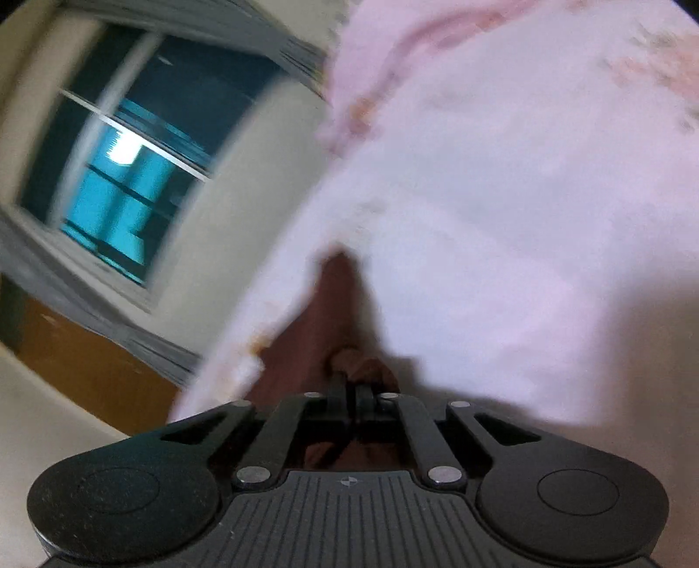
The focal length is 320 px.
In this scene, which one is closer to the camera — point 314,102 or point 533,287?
point 533,287

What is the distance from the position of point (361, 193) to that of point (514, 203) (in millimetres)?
282

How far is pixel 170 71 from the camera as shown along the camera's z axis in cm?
132.0

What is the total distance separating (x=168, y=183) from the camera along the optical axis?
157.6cm

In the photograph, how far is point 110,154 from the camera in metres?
1.421

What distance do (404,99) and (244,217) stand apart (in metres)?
1.404

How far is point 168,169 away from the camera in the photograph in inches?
60.90

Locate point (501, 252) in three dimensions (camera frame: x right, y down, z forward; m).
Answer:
(0.073, -0.022, 0.142)

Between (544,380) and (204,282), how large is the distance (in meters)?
1.893

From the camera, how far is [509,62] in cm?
23.4

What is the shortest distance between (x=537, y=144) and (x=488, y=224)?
63 mm

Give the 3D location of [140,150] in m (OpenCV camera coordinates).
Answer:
(-1.217, -0.870, 1.465)

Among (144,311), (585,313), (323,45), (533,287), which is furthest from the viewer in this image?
(144,311)

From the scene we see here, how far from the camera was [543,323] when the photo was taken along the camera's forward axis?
0.348ft

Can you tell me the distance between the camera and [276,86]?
57.68 inches

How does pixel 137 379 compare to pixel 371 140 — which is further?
pixel 137 379

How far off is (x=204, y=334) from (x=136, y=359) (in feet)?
1.819

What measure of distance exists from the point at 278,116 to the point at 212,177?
49.4cm

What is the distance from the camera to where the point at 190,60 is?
51.95 inches

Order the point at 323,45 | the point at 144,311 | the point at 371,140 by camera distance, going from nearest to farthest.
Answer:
the point at 371,140, the point at 323,45, the point at 144,311

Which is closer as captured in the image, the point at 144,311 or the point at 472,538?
the point at 472,538

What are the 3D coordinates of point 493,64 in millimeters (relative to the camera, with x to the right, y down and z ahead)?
(159, -258, 261)

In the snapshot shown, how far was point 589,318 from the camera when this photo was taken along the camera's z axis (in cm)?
8.9
